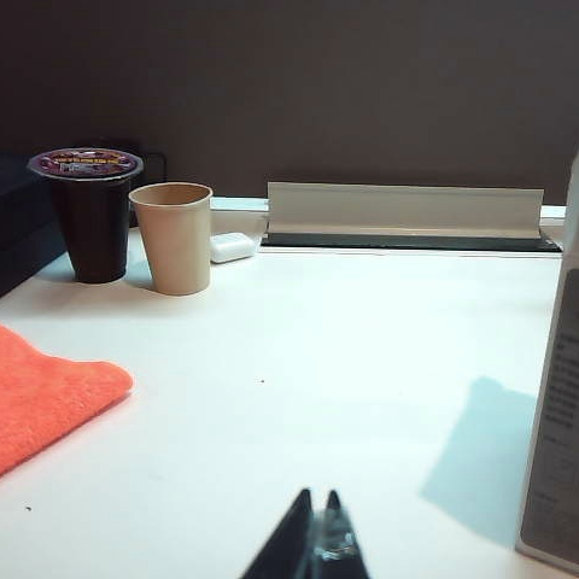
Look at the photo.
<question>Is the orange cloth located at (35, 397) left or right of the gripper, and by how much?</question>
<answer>left 212 millimeters</answer>
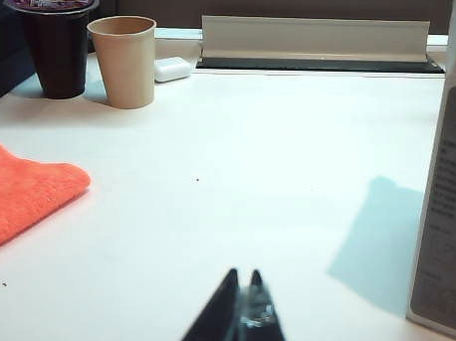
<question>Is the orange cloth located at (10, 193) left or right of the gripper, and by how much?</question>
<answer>left 212 millimeters</answer>
